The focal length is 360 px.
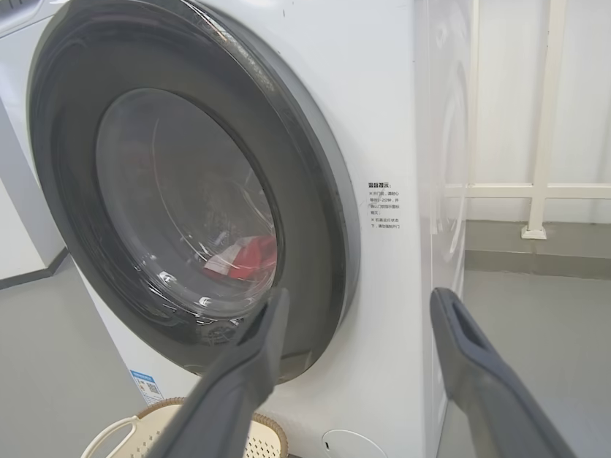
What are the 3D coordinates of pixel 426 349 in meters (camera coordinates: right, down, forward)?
(0.134, 0.134, 0.379)

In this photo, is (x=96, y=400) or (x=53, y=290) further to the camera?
(x=53, y=290)

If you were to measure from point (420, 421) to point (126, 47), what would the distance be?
504mm

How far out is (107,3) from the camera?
12.82 inches

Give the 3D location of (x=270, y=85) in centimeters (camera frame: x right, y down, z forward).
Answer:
(-2.6, -11.2, 28.3)

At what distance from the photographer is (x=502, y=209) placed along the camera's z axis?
3.195 feet

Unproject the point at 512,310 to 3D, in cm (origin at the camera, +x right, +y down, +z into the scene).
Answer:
(50.2, 19.7, 80.6)

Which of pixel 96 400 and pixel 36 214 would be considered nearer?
pixel 96 400

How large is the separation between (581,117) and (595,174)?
15.6 centimetres

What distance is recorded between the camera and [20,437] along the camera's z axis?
0.75 meters

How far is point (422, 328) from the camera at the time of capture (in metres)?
0.36

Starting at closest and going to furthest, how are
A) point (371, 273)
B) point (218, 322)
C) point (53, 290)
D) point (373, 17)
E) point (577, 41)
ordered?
point (373, 17) → point (371, 273) → point (218, 322) → point (577, 41) → point (53, 290)

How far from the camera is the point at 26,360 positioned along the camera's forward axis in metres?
1.00

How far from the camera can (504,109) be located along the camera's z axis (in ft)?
2.86

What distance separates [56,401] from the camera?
0.83 meters

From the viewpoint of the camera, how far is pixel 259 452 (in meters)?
0.53

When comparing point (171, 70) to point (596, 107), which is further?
point (596, 107)

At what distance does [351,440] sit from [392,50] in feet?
1.58

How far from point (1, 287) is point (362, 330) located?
164.6 centimetres

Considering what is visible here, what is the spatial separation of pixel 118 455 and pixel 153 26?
58.1 cm

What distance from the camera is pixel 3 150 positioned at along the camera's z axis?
133.5 cm

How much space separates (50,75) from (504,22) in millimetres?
912

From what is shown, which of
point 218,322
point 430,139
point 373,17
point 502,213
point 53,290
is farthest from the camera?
point 53,290
